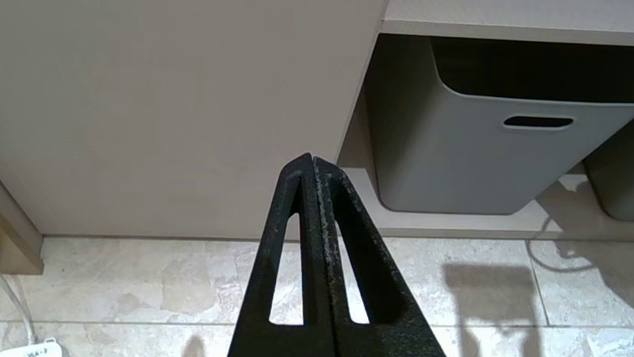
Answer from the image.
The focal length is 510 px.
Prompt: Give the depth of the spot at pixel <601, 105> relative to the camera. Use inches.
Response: 23.4

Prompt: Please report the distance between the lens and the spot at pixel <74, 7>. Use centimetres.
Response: 38.9

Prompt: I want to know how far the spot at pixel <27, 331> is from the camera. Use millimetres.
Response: 699

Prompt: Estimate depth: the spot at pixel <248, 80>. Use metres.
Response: 0.481

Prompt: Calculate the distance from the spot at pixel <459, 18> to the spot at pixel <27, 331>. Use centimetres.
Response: 70.3

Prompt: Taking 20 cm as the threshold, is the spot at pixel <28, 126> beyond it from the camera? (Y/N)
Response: Y

